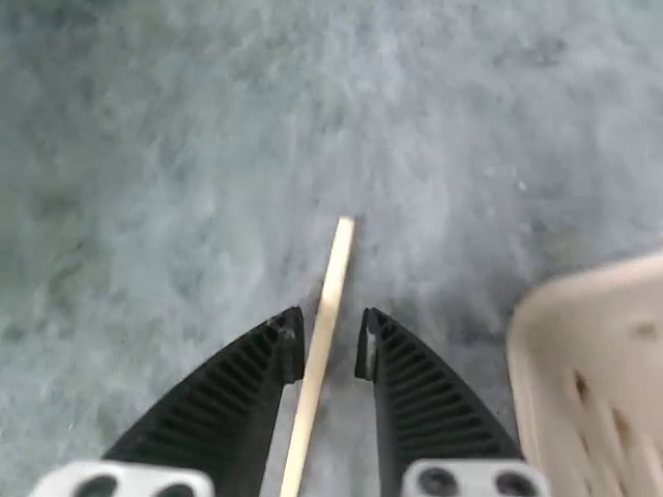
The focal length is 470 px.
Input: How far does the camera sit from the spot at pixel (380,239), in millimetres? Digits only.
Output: 156
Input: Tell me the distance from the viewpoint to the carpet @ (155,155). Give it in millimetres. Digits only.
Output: 141
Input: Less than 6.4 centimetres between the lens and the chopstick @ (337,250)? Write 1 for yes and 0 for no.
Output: 0
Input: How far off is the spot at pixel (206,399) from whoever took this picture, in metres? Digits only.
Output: 0.094
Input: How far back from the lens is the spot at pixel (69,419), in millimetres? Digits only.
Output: 158
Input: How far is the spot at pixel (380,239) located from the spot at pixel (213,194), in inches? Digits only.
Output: 2.2
